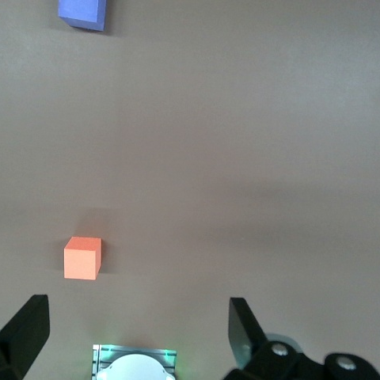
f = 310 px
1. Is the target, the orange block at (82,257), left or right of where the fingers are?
left
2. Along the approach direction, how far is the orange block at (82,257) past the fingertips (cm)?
41.2 centimeters
